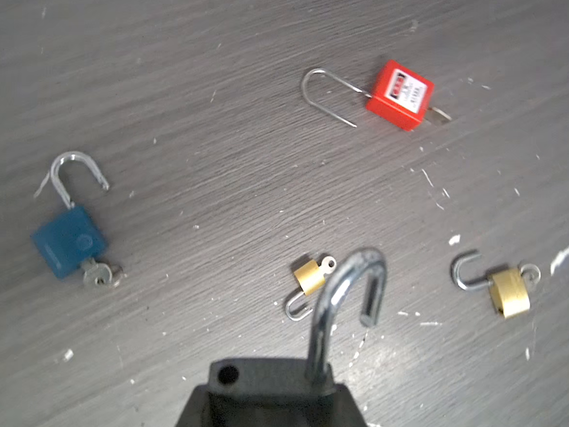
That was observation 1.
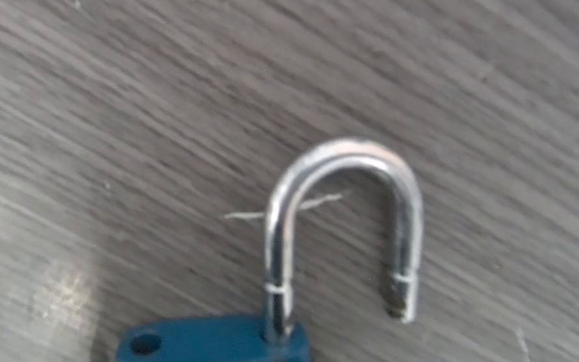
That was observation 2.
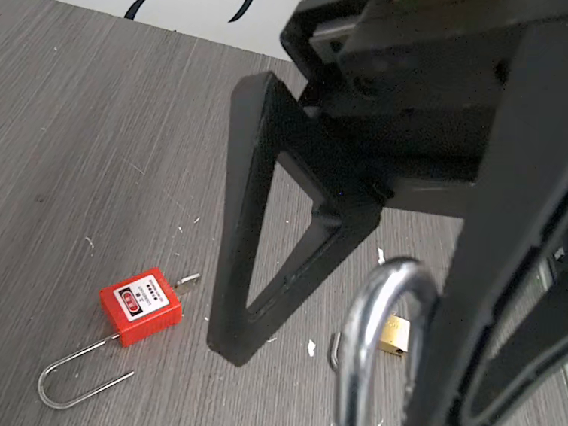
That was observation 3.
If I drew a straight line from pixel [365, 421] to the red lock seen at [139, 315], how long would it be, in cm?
It's about 28.1 cm.
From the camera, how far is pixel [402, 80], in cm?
The camera is 12.9 cm from pixel [402, 80].
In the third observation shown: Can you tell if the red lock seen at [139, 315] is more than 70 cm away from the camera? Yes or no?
no
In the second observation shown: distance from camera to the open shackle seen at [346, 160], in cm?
Maybe 8.9 cm.
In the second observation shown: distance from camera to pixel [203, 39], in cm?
It's roughly 7.7 cm from the lens.
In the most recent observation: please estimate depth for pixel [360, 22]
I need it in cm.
13.6 cm from the camera.
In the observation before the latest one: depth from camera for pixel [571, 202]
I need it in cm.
10.2 cm, roughly.
